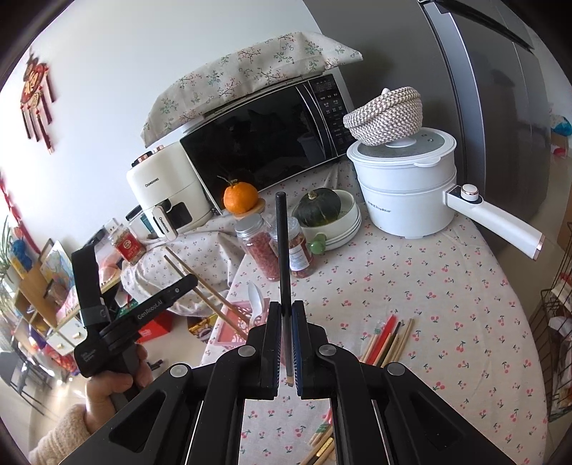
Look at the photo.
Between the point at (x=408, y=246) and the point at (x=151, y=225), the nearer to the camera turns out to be the point at (x=408, y=246).
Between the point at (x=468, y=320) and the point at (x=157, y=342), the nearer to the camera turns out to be the point at (x=468, y=320).
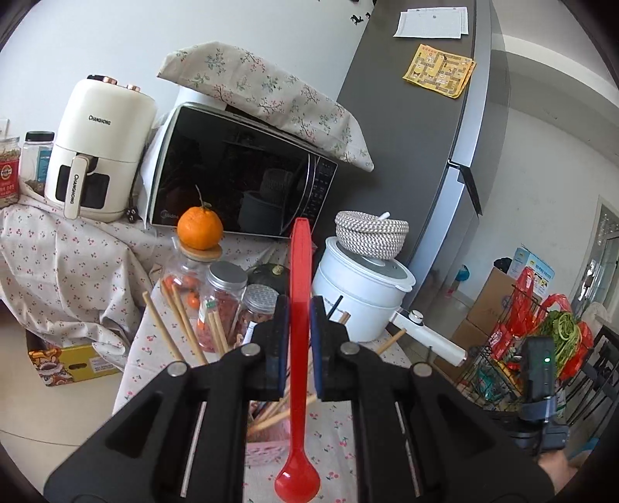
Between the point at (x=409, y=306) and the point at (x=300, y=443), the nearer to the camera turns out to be the point at (x=300, y=443).
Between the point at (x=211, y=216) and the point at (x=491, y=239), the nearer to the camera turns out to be the point at (x=211, y=216).
